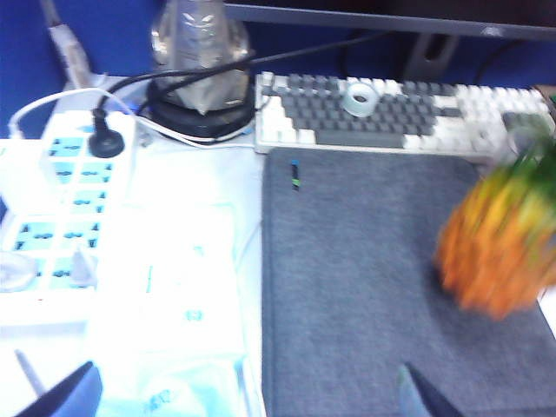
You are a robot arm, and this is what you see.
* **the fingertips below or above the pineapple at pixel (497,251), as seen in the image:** below
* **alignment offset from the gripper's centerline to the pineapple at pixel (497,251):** 17 cm to the right, then 10 cm down
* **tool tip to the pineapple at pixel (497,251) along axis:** 19 cm
